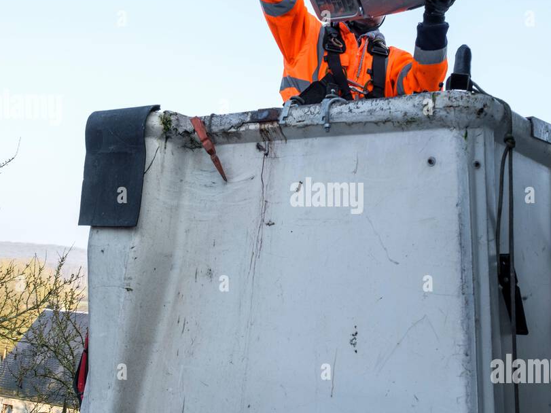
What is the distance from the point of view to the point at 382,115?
2.00 meters

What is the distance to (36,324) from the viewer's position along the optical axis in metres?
13.8

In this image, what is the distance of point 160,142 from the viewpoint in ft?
7.95

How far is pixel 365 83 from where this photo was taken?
3426mm

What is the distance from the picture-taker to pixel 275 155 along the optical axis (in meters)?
2.21

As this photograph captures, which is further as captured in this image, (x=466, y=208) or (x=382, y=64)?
(x=382, y=64)

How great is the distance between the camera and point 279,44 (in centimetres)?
348

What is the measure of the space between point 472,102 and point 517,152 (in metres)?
0.38

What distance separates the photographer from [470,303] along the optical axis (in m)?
1.79

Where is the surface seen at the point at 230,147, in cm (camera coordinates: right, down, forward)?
(-15, -20, 233)

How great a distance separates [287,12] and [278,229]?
1.60m

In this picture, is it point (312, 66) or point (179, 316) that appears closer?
point (179, 316)

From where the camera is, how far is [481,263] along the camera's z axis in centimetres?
185

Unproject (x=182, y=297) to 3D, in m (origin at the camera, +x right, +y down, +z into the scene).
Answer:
(-0.32, 0.31, 2.33)

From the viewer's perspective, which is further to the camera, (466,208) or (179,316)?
(179,316)

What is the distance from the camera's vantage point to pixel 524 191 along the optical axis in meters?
2.18

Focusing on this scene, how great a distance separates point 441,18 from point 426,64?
0.75 feet

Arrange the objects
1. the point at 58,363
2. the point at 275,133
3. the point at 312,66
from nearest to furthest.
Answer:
1. the point at 275,133
2. the point at 312,66
3. the point at 58,363

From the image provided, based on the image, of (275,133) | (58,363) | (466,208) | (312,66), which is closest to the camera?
(466,208)

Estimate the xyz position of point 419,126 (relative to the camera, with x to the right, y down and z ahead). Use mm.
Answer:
(421, -235, 1947)

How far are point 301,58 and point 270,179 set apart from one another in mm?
1349

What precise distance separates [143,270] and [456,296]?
3.57 ft

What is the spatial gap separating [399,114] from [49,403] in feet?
44.7
